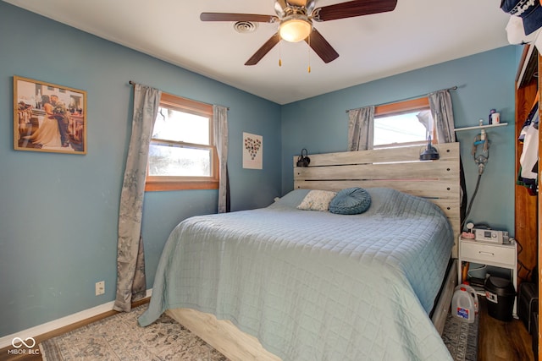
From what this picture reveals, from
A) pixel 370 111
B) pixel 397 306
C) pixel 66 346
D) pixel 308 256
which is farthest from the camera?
pixel 370 111

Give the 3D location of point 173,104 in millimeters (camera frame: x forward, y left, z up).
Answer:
(2730, 1109, 864)

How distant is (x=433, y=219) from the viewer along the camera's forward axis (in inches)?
86.7

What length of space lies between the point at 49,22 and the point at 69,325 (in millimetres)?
2472

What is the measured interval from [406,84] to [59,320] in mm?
4232

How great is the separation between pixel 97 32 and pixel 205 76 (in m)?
1.15

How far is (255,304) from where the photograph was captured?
1.40m

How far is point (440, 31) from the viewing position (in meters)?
2.14

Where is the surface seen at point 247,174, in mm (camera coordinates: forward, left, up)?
(3598, 348, 89)

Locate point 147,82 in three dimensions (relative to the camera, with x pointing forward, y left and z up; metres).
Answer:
(2.50, 1.28, 1.02)

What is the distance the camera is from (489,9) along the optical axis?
185cm

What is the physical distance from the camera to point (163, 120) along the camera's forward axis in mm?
2703

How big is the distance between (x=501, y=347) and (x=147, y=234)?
306cm

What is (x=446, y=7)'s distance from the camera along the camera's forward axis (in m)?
1.83

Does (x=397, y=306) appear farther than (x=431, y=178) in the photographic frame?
No

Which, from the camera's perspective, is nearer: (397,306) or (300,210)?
(397,306)

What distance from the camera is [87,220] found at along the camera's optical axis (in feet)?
6.89

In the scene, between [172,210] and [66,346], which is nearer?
[66,346]

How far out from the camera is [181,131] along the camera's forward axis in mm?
2875

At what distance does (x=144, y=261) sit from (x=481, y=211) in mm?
3502

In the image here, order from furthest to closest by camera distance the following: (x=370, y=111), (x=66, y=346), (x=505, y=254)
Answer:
(x=370, y=111), (x=505, y=254), (x=66, y=346)

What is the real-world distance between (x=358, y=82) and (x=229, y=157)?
2049mm

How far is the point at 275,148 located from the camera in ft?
13.5
